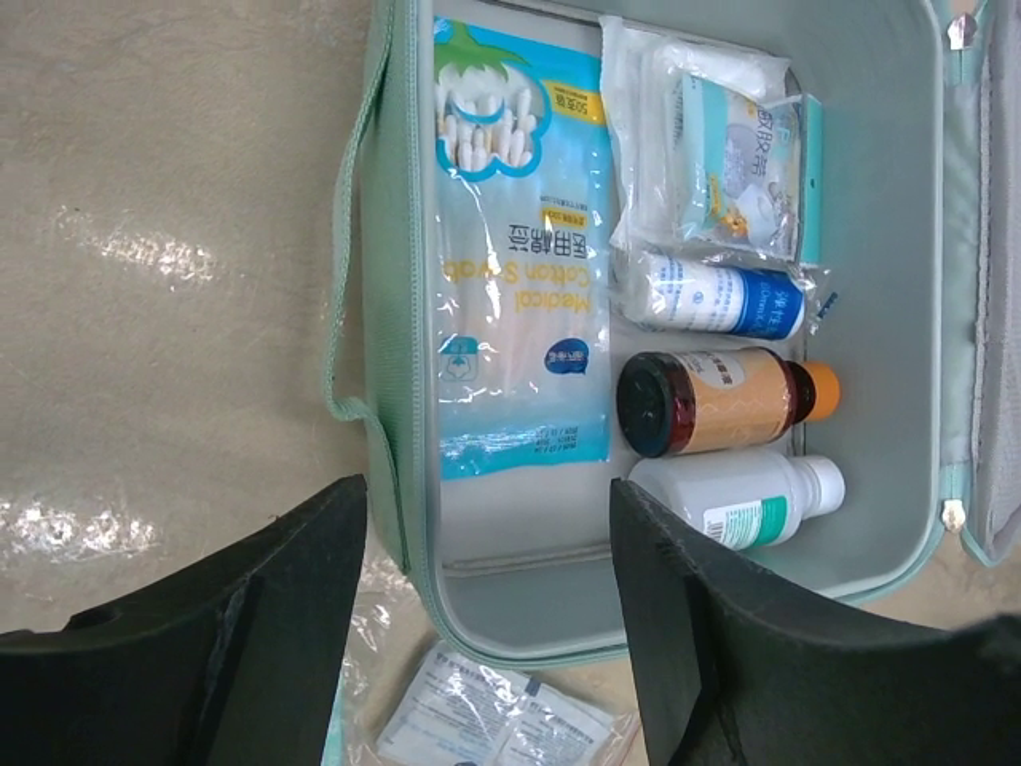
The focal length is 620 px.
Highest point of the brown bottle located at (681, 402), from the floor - 5.1cm
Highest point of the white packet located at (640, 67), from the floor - 3.2cm
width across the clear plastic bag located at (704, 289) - 3.6cm
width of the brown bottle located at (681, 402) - 4.0cm
